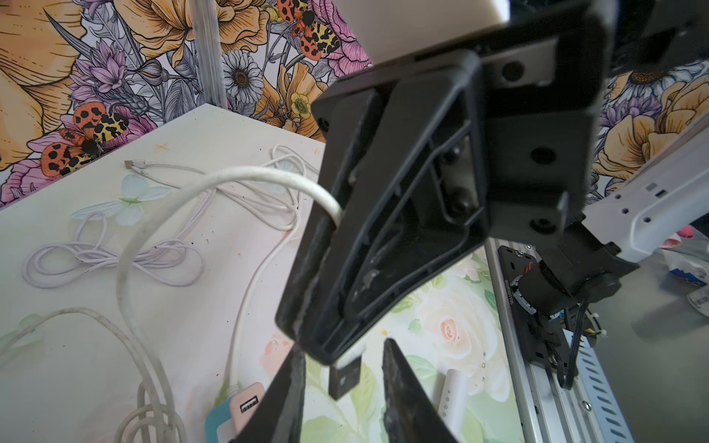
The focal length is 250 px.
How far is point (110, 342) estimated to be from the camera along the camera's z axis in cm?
25.9

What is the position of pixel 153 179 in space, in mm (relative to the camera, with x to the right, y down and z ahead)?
(-327, -56, 422)

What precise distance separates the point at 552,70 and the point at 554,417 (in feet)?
1.297

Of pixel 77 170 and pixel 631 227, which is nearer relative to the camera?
pixel 631 227

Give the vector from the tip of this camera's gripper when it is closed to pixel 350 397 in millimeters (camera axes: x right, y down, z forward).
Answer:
(4, 135, 173)

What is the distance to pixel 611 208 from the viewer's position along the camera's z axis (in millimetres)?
294

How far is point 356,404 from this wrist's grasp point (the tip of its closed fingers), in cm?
22.1

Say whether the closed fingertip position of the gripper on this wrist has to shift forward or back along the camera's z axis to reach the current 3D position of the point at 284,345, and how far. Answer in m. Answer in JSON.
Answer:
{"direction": "forward", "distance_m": 0.196}

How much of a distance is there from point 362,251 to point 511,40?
0.260 feet

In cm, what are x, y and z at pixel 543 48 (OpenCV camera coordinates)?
(5.8, -4.6, 7.4)

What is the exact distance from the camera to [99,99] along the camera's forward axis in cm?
43.2

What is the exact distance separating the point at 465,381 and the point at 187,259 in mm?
377

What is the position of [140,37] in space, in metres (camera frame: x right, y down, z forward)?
(-0.386, -0.309, 0.464)

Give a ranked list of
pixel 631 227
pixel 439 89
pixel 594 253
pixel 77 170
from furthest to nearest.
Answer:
1. pixel 77 170
2. pixel 594 253
3. pixel 631 227
4. pixel 439 89

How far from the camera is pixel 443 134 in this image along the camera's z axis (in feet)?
0.255

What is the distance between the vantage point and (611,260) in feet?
0.965

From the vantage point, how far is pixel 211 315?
0.973 ft

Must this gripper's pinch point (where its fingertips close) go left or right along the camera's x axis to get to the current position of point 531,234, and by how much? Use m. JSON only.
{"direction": "right", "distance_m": 0.074}

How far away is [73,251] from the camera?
1.029 feet

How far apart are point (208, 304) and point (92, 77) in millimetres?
418

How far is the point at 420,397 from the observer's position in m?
0.068

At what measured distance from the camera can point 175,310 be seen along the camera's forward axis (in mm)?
293

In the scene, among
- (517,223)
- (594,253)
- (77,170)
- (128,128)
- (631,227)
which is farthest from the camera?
(128,128)

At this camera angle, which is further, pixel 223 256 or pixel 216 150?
pixel 216 150

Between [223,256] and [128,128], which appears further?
[128,128]

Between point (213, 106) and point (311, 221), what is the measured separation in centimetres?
68.5

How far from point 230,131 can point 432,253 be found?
1.948 feet
